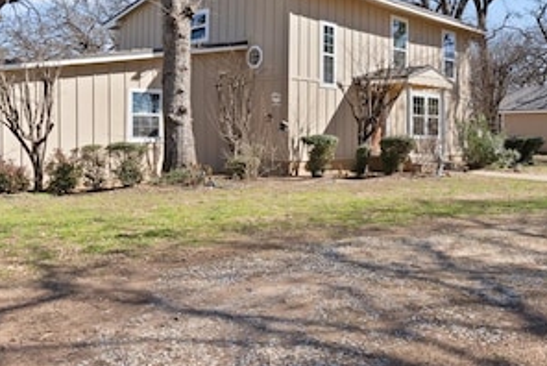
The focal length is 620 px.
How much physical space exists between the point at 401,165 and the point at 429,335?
13099 millimetres

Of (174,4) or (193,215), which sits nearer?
(193,215)

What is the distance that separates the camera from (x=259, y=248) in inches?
256

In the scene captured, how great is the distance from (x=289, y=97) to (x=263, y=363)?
12580 millimetres

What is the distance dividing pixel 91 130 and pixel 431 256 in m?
9.95

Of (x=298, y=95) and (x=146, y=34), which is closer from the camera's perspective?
(x=298, y=95)

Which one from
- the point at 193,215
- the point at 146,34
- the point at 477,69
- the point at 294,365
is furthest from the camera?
the point at 477,69

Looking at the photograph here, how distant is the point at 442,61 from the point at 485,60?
12.1ft

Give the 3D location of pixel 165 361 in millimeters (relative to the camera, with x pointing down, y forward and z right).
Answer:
(989, 3505, -594)

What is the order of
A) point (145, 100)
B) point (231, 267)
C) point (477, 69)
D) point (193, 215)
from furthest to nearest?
point (477, 69)
point (145, 100)
point (193, 215)
point (231, 267)

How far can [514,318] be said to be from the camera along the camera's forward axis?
402 cm

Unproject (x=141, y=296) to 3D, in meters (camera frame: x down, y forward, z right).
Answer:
(0.86, 4.80, -1.00)

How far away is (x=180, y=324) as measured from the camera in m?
4.12

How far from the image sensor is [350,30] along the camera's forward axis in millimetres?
17072

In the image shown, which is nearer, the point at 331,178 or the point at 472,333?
the point at 472,333

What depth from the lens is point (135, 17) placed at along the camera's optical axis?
19.3m

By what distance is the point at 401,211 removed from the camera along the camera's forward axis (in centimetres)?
916

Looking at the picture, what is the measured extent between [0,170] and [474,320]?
1057cm

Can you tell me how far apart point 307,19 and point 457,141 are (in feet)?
22.7

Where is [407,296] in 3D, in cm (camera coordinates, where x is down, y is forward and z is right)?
(85, 461, 101)

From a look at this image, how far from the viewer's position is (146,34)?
18741 mm

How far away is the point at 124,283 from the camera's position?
519 centimetres

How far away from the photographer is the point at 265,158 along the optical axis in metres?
15.7
